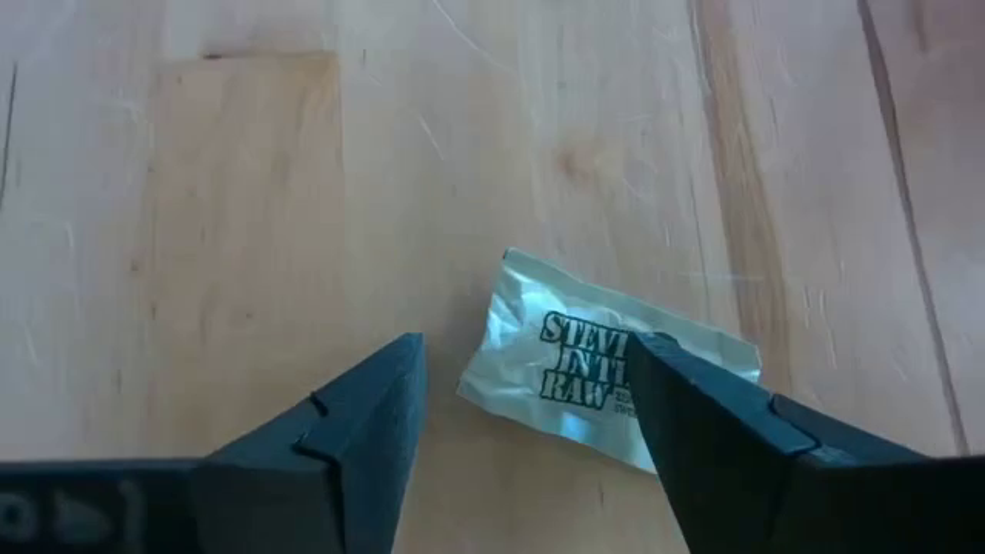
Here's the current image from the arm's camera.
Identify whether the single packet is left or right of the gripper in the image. Right.
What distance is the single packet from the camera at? 101 millimeters.
